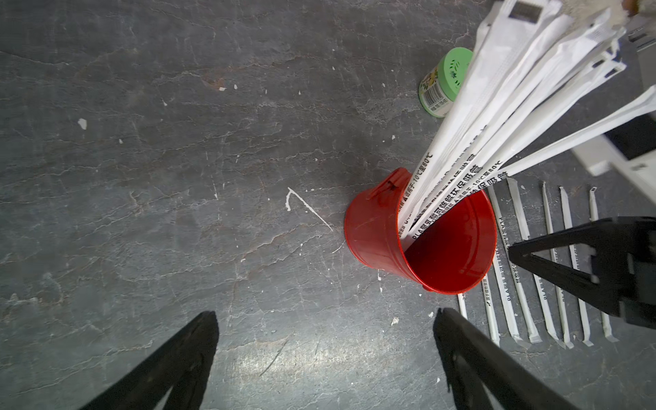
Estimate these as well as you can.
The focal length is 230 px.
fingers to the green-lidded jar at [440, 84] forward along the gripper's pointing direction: 0.251 meters
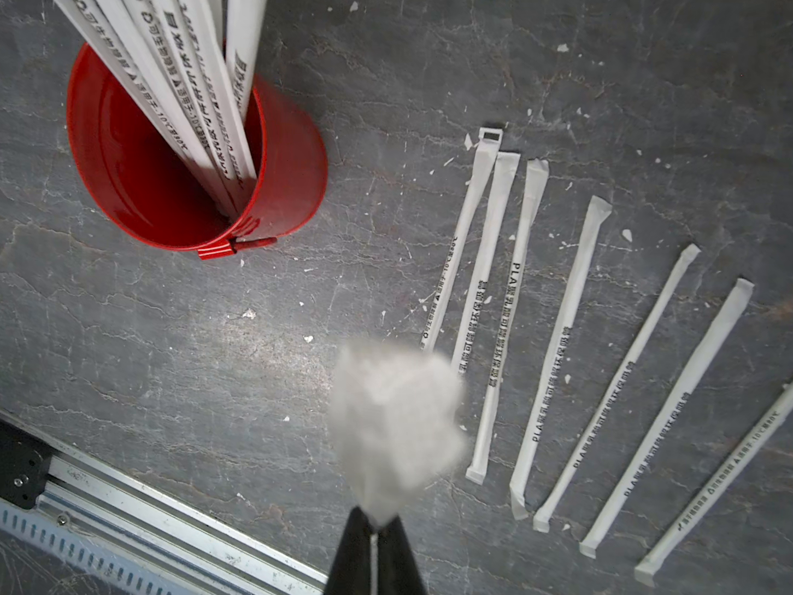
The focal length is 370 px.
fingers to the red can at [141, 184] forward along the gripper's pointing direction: 0.143 meters
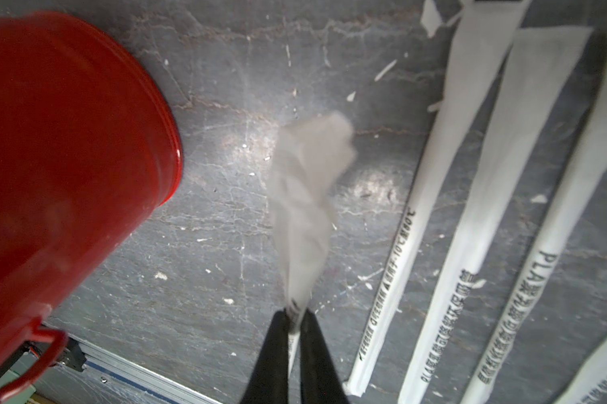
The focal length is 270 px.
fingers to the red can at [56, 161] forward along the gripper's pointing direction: 0.008 meters
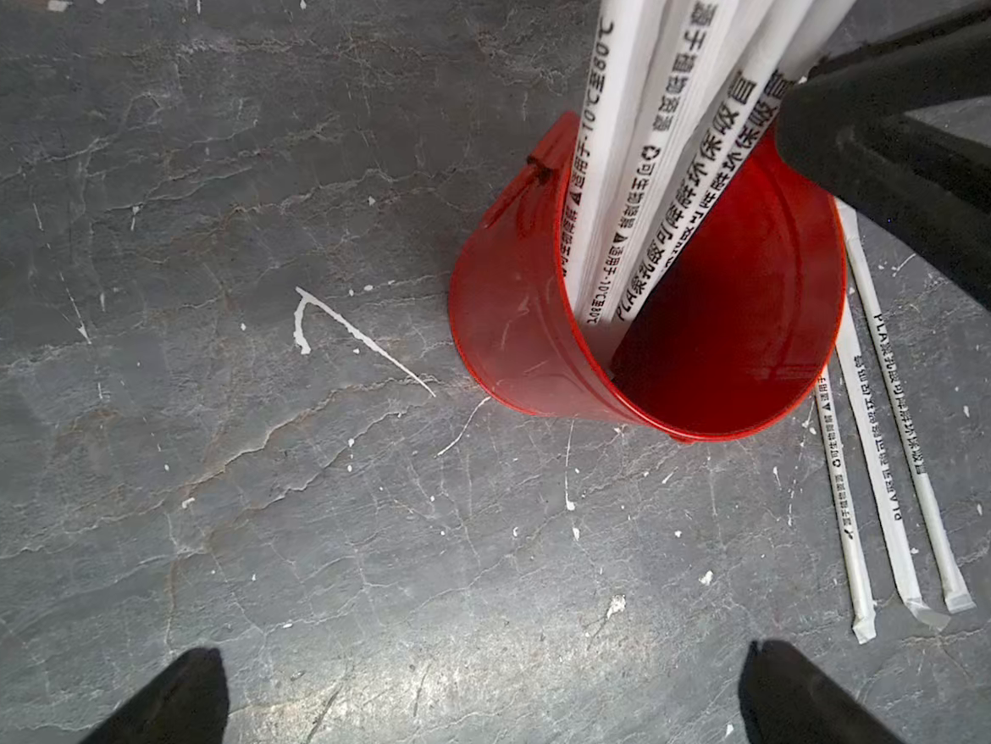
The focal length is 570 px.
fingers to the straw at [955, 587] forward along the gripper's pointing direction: 0.181 meters
